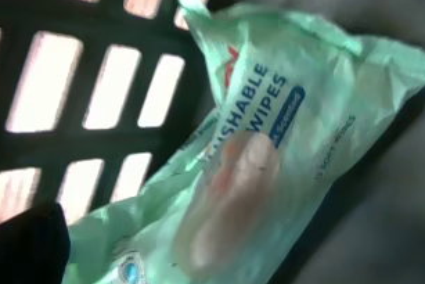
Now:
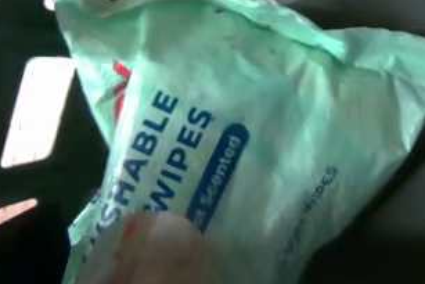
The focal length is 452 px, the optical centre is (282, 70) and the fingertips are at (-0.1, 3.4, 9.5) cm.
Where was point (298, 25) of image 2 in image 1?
[334, 34]
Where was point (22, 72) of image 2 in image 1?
[157, 62]
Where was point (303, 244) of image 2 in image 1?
[332, 164]
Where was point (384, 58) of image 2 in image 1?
[383, 57]
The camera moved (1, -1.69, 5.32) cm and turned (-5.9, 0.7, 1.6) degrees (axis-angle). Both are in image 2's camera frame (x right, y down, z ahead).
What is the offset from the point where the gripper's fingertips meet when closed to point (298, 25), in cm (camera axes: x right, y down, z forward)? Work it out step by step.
In image 1: (334, 34)
Lens distortion: small
With the camera's turn undone = (334, 34) rotated by (5.9, -0.7, -1.6) degrees = (327, -15)
Parallax in y = -15 − 25 = -40 px
Pixels from centre = -15 − 70 = -85 px
Depth = (focal length × move down − pixels from centre × move ahead) / parallax = (452 × (-1.69) − (-85) × 5.32) / (-40) = (-763.88 − (-452.2)) / (-40) = -311.68 / (-40) = 7.8 cm
Right of the camera = (x − centre x) × depth / focal length = (298 − 282) × 7.8 / 452 = 0.3 cm
Down from the camera = (y − centre y) × depth / focal length = (25 − 70) × 7.8 / 452 = -0.8 cm
Offset = (right, down, depth) − fingertips = (0.3, -0.8, 7.8) − (-0.1, 3.4, 9.5) = (0.4, -4.2, -1.7) cm
Would the fingertips close on that exact spot? no
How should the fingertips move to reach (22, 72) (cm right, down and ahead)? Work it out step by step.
In image 1: (157, 62)
Lens distortion: small
With the camera's turn undone = (157, 62) rotated by (5.9, -0.7, -1.6) degrees = (149, 19)
Parallax in x = 149 − 22 = 127 px
Pixels from centre = 149 − 282 = -133 px
Depth = (focal length × move right − pixels from centre × move ahead) / parallax = (452 × 1 − (-133) × 5.32) / 127 = (452 − (-707.56)) / 127 = 1159.56 / 127 = 9.1 cm
Right of the camera = (x − centre x) × depth / focal length = (22 − 282) × 9.1 / 452 = -5.2 cm
Down from the camera = (y − centre y) × depth / focal length = (72 − 70) × 9.1 / 452 = 0.0 cm
Offset = (right, down, depth) − fingertips = (-5.2, 0.0, 9.1) − (-0.1, 3.4, 9.5) = (-5.1, -3.4, -0.4) cm
Would the fingertips close on that exact spot? no
